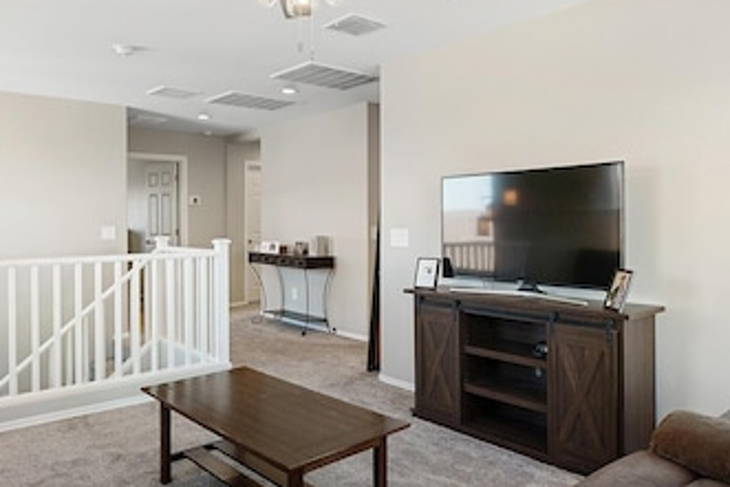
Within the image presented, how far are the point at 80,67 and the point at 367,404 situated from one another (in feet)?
11.2

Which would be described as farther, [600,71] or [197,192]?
[197,192]

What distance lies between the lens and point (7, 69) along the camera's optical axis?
456 centimetres

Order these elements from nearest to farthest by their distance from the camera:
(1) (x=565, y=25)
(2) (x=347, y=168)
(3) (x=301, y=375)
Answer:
(1) (x=565, y=25)
(3) (x=301, y=375)
(2) (x=347, y=168)

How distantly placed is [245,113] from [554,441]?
15.8ft

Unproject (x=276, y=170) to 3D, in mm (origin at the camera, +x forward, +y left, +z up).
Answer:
(7282, 1128, 909)

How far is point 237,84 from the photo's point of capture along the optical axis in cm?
520

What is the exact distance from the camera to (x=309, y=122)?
267 inches

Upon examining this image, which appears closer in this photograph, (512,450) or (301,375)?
(512,450)

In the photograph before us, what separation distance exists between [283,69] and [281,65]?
122 mm

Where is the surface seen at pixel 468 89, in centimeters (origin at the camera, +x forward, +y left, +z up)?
(405, -68, 105)

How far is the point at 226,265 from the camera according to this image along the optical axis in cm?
449

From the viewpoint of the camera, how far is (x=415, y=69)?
14.3 ft

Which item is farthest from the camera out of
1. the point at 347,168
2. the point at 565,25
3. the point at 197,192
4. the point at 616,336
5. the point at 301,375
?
the point at 197,192

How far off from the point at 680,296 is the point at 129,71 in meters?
4.21

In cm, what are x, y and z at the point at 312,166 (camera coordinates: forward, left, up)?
(679, 64, 90)

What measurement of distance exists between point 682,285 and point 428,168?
1.78 m

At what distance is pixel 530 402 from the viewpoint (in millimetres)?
3323

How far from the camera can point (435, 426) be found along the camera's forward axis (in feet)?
12.2

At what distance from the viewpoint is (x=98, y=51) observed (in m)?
4.12

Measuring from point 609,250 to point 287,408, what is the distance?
181cm

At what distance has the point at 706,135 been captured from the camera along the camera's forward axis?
3.10 meters

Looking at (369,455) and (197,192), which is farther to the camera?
(197,192)
